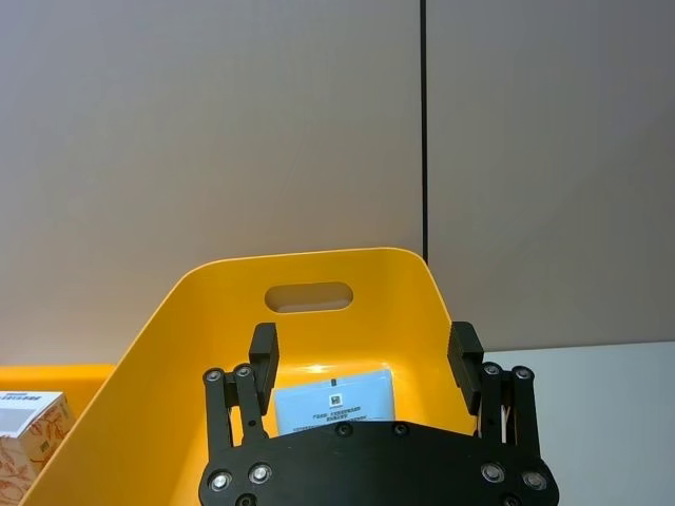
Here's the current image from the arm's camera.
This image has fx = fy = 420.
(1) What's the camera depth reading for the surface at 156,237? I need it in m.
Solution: 0.361 meters
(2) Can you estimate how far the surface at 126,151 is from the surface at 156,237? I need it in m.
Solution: 0.076 meters
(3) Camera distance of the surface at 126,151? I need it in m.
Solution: 0.327 meters
